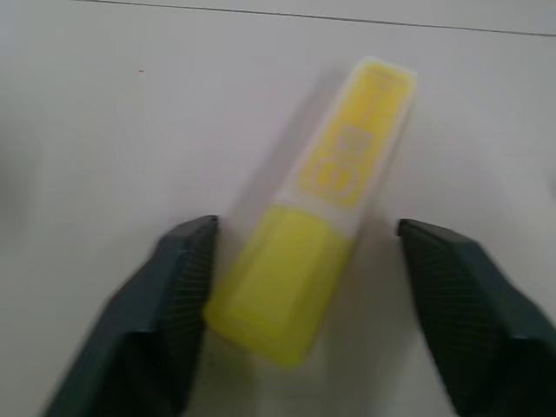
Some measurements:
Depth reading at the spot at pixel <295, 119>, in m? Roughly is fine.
Somewhere near 0.13 m.
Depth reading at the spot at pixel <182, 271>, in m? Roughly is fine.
Somewhere near 0.07 m.
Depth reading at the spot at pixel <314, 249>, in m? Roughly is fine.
Somewhere near 0.09 m.
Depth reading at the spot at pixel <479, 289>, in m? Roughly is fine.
Somewhere near 0.07 m.
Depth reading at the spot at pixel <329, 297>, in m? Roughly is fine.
Somewhere near 0.10 m.
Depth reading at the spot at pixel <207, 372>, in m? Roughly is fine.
Somewhere near 0.08 m.
